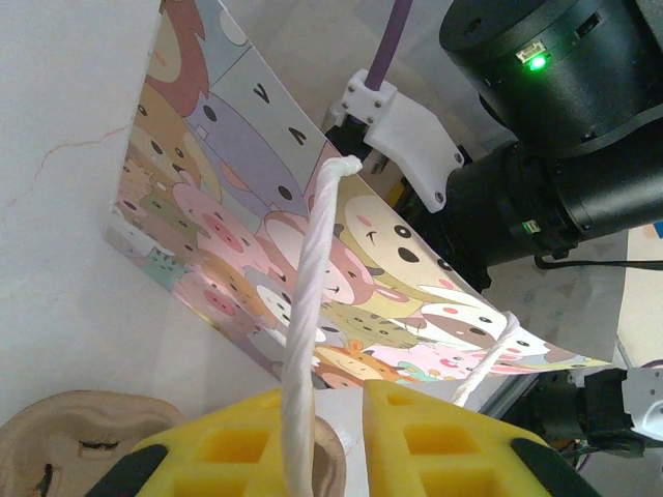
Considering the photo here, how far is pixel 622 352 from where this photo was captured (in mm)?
739

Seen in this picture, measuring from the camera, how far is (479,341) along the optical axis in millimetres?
165

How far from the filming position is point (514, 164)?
18.4 cm

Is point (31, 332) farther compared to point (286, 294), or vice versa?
point (31, 332)

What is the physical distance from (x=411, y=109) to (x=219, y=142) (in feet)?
0.352

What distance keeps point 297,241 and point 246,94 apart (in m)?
0.067

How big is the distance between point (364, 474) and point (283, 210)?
32.3 cm

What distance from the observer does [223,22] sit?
0.364 ft

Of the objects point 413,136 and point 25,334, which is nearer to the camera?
point 413,136

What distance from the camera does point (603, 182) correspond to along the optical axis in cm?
15.6

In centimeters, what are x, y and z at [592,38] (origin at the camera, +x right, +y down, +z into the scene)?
(7.5, -6.0, 11.6)

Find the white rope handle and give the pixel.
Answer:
(311, 311)

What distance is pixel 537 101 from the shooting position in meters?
0.130

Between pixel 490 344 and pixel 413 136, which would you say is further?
pixel 413 136

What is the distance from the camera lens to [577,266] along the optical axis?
0.246m

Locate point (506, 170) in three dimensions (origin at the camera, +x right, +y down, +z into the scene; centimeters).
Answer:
(8.0, -3.6, 18.8)

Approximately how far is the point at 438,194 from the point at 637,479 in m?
0.742

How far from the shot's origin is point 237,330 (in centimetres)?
32.3
